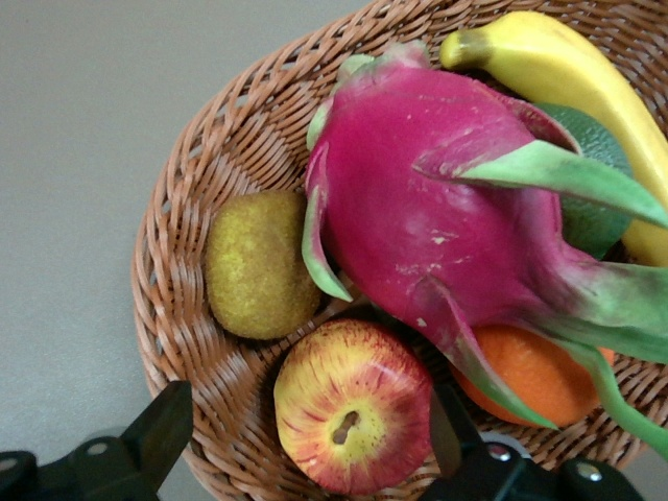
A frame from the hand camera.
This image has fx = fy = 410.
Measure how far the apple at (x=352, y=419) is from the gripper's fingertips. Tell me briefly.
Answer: Measured at the fingertips, my distance to the apple at (x=352, y=419) is 1.8 centimetres.
